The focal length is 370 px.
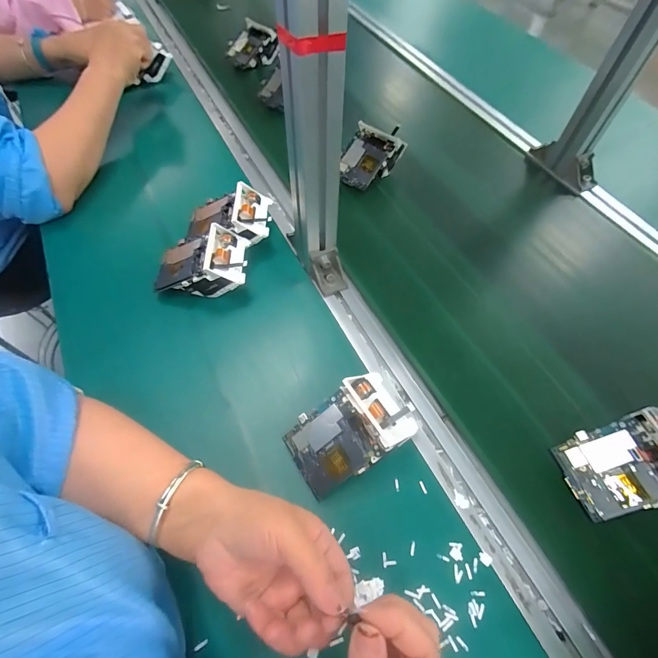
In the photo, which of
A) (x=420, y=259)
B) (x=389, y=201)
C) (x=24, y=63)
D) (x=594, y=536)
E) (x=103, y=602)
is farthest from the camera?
(x=24, y=63)

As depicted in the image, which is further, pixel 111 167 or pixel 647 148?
pixel 647 148

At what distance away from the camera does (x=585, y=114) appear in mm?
524

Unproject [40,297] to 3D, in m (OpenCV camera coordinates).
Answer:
(-0.624, -0.069, 0.793)

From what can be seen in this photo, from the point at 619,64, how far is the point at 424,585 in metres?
0.65

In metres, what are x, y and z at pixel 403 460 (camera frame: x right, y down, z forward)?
(0.074, 0.131, 0.364)

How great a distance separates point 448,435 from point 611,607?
207mm

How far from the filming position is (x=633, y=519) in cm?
36.2

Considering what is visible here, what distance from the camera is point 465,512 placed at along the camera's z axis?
1.119 feet

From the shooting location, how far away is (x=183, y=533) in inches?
10.21

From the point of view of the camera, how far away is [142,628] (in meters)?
0.21

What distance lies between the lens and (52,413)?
0.883ft

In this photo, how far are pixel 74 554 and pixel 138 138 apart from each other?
63.6 cm

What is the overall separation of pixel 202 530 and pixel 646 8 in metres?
0.70

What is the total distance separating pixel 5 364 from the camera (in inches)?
10.42

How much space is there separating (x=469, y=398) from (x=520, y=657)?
0.738ft

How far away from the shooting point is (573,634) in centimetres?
30.5

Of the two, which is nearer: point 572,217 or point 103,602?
point 103,602

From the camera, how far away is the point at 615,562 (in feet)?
1.17

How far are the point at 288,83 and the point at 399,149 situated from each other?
30.3 cm

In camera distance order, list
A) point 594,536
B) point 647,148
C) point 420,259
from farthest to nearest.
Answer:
point 647,148 → point 420,259 → point 594,536

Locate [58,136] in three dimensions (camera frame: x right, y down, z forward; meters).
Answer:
(-0.388, -0.276, 0.524)
